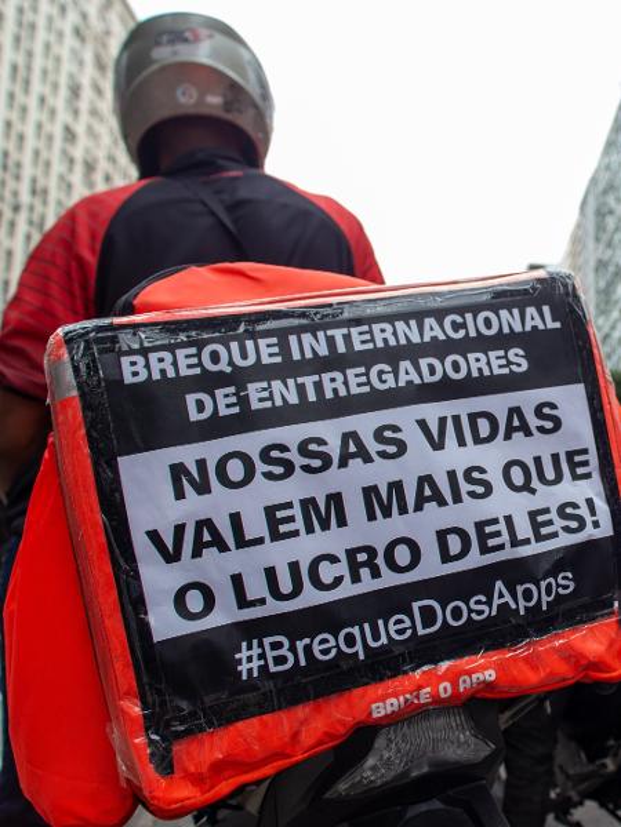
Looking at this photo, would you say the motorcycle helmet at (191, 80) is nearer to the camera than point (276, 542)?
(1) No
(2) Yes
1
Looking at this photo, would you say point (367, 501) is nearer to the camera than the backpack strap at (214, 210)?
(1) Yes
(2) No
1
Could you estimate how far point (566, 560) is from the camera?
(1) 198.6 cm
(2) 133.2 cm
2
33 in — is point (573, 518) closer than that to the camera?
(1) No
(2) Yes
1
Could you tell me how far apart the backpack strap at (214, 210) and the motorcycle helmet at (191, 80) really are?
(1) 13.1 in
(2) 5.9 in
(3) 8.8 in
1
